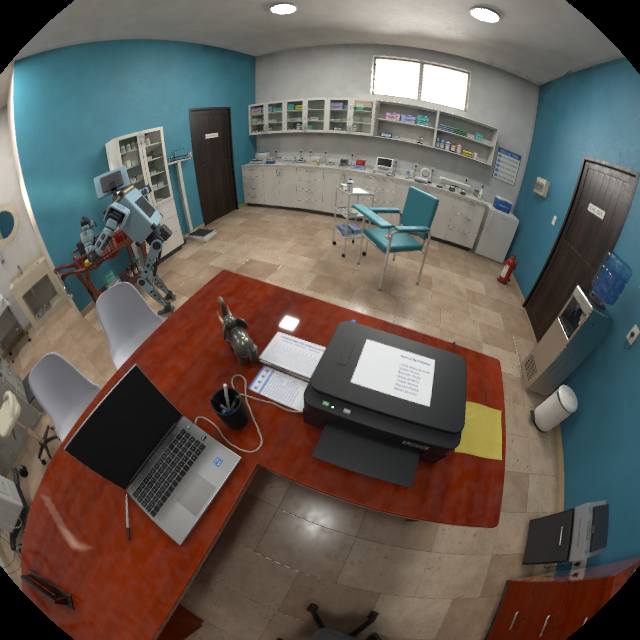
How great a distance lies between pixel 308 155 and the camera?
3892 mm

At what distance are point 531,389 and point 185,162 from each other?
5107 mm

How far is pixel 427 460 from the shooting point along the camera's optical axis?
570 mm

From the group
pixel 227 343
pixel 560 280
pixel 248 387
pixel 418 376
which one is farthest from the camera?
pixel 560 280

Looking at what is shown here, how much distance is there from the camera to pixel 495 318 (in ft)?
7.332

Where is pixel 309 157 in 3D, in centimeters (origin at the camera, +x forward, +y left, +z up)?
(390.9, 20.0, 309.1)

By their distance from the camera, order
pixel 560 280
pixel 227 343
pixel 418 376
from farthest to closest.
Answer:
1. pixel 560 280
2. pixel 227 343
3. pixel 418 376

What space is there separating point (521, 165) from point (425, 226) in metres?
2.834

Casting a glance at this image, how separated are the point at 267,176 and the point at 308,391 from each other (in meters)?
4.410

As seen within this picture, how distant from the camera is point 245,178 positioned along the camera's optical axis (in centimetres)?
402.4

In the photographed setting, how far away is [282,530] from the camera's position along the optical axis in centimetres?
94.8

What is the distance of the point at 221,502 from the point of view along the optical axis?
484 mm

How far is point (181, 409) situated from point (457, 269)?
3.415 m

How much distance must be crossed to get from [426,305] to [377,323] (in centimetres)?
159.3

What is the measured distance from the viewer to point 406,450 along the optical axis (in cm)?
56.8

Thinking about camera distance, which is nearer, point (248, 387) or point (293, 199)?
point (248, 387)

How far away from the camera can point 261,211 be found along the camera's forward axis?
13.879 ft

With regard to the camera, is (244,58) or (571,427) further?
(244,58)

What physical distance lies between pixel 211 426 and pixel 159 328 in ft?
1.844

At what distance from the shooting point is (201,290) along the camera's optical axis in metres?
1.132

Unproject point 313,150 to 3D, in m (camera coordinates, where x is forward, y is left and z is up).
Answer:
(3.792, 0.122, 3.178)

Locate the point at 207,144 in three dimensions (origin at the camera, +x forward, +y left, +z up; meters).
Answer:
(2.986, 1.863, 2.906)

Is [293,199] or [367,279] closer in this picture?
[367,279]
